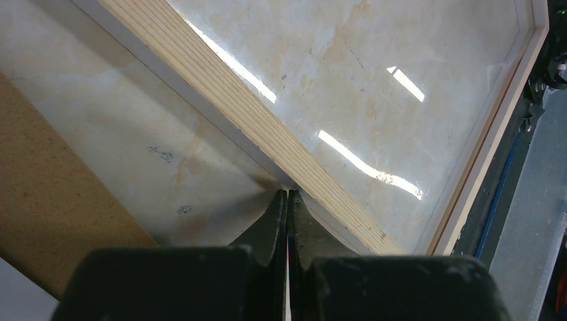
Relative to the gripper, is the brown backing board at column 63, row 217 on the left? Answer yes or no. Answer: Yes.
